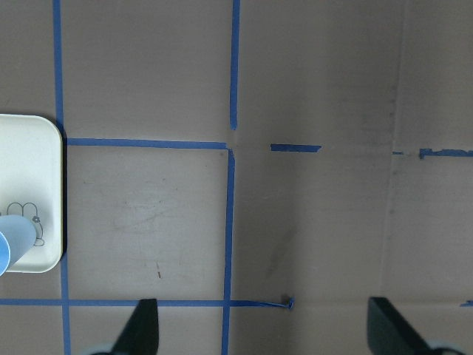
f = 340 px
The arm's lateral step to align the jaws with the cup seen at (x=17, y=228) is 30.0 cm to the left.
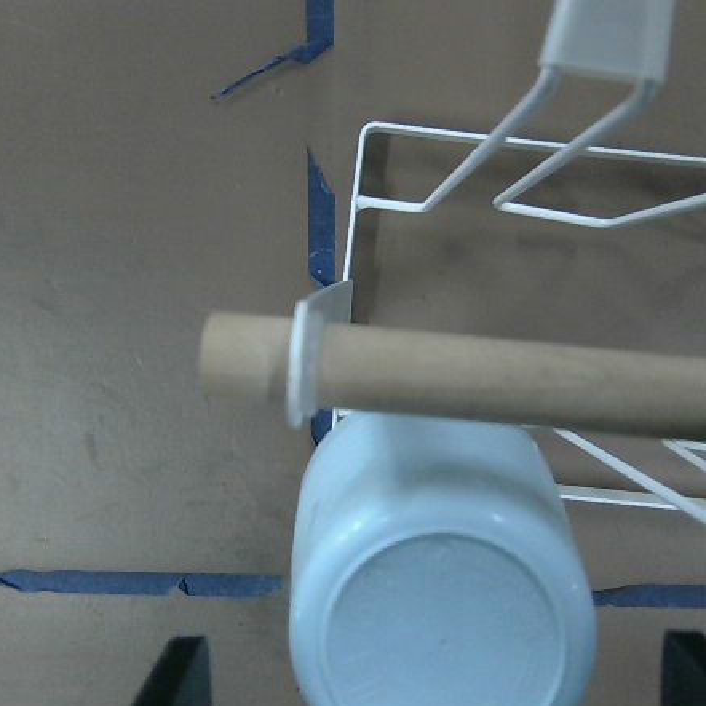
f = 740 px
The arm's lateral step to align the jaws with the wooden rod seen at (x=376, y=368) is 1.2 cm to the left.
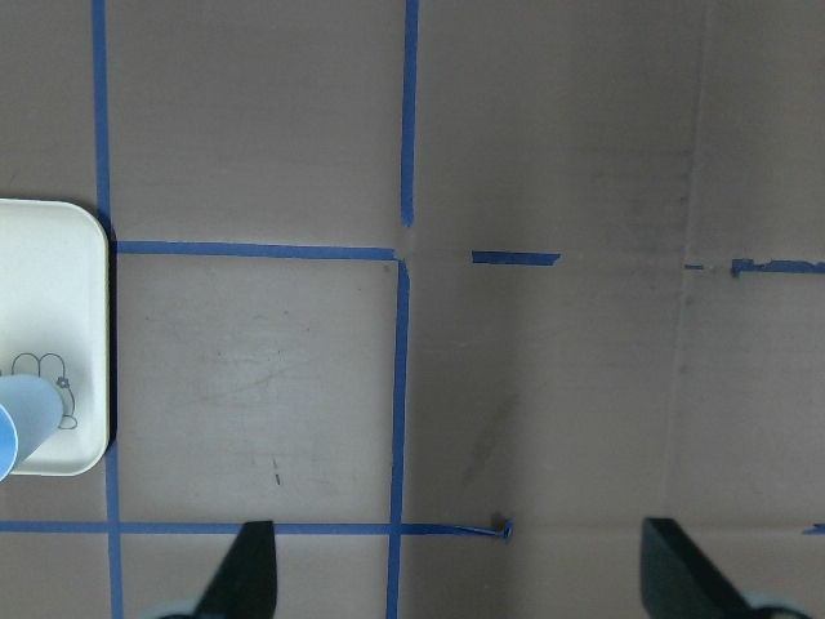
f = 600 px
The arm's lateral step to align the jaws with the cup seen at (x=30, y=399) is 30.0 cm to the left.
